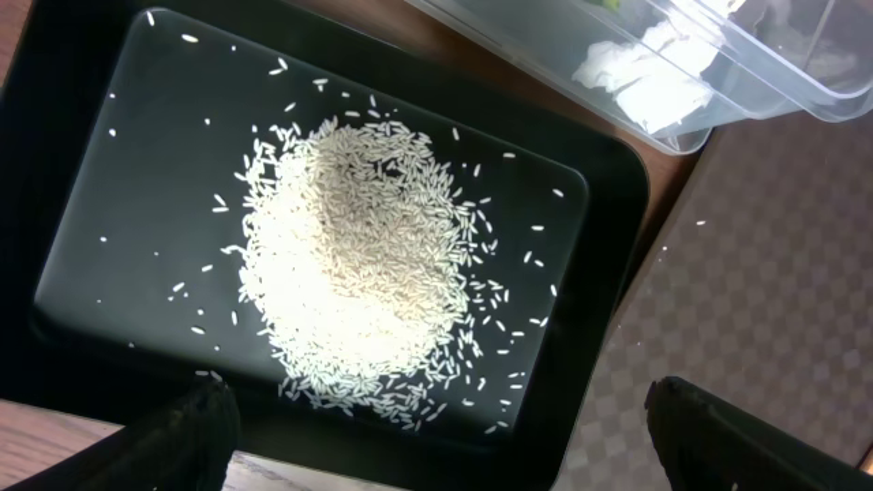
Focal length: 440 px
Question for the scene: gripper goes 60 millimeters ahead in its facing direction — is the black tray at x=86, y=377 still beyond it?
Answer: yes
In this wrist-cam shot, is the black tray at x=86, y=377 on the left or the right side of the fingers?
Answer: left
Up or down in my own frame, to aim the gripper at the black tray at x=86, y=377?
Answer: down
